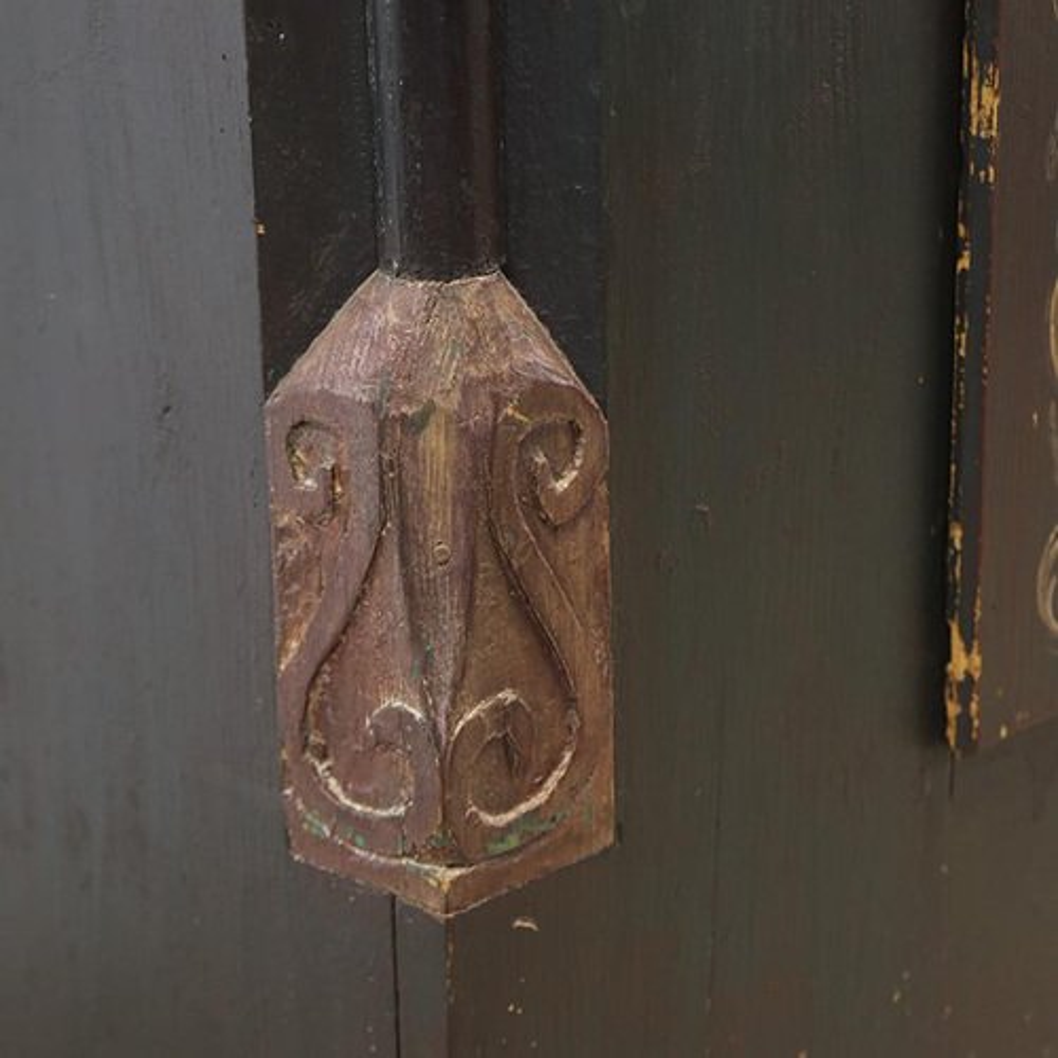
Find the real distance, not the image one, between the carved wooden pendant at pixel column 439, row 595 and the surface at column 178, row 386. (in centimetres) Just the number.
10.8
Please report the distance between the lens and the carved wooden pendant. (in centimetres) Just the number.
61.7
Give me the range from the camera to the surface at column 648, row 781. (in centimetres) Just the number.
68.6
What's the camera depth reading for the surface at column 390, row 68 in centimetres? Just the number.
61.6
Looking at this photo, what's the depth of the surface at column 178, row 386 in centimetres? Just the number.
69.6
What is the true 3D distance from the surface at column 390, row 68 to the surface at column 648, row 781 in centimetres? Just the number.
17.0
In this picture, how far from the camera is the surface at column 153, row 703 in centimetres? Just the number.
73.3
